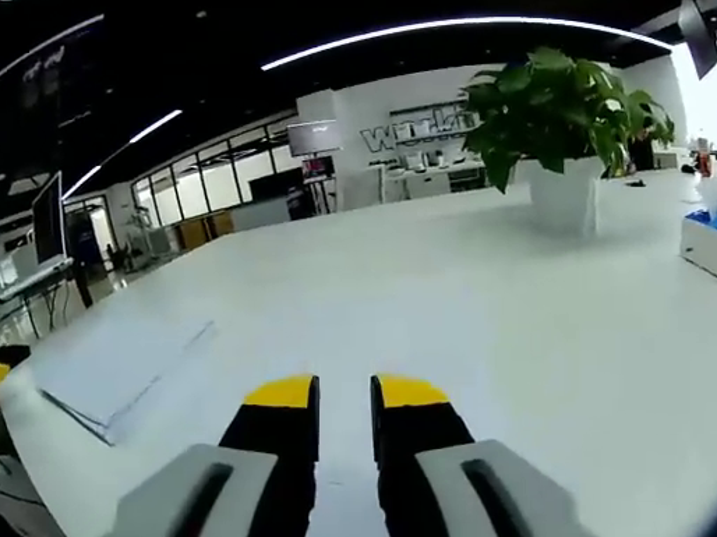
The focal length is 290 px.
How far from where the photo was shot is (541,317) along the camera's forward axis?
239 mm

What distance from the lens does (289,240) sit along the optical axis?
0.837 m

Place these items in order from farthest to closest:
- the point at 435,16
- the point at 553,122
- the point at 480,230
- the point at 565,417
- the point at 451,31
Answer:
the point at 451,31 > the point at 435,16 > the point at 480,230 > the point at 553,122 > the point at 565,417

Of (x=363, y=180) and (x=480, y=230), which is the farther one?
(x=363, y=180)

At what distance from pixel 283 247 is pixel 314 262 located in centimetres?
22.5

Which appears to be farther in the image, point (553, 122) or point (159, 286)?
point (159, 286)

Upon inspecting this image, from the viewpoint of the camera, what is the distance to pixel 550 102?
306mm

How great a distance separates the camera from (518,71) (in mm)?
338

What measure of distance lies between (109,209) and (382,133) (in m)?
5.800

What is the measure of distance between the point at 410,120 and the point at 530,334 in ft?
17.019

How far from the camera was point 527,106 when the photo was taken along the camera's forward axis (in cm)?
34.0

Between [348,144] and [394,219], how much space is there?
4.752m

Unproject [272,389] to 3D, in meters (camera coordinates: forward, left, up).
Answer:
(0.095, 0.030, -0.043)

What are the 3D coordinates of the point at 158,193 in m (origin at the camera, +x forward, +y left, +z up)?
(4.826, 4.059, 1.481)

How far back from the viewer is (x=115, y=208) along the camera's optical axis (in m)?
4.489

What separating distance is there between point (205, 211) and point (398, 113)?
161.20 inches

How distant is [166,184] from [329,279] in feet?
19.788

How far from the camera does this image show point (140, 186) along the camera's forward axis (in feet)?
15.294

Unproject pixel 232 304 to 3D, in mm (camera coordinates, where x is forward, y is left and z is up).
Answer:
(429, 196, -59)

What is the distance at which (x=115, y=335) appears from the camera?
0.375 m

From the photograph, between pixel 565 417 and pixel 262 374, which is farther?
pixel 262 374

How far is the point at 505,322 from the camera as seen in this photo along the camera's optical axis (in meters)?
0.250

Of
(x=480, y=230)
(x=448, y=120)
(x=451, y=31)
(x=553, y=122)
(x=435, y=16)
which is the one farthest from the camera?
(x=448, y=120)
